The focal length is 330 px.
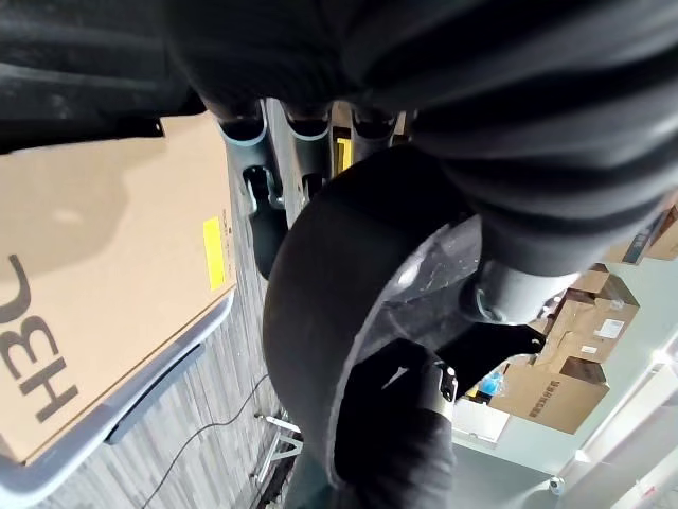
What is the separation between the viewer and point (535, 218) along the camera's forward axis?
0.089 meters

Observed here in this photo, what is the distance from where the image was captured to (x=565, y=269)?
10.7 centimetres

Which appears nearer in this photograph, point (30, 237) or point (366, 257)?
point (366, 257)

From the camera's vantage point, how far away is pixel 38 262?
251mm

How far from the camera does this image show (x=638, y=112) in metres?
0.067

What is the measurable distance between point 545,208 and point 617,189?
0.015 m

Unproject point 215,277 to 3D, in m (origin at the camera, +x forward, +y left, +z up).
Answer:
(0.483, 0.191, -0.005)

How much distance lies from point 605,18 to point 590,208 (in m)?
0.039

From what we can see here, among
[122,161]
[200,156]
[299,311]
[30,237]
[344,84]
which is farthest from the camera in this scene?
[200,156]

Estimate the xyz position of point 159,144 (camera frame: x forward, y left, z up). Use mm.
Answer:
(334, 188, 130)

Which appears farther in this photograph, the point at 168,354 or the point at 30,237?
the point at 168,354

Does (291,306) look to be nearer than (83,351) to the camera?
Yes

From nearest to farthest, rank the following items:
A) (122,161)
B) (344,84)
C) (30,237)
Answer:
1. (344,84)
2. (30,237)
3. (122,161)

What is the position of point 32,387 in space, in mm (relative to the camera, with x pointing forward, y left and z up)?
(271, 258, -93)

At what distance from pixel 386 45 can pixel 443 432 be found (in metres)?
0.168

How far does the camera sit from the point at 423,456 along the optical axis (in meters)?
0.156

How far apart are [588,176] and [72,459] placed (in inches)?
19.07

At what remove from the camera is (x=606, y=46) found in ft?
0.206

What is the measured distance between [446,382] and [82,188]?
1.026 feet

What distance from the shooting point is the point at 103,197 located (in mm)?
289

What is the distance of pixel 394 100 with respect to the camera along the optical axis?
0.272 ft

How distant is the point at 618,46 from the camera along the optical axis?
6.3 centimetres

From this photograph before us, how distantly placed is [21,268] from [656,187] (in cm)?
34.8
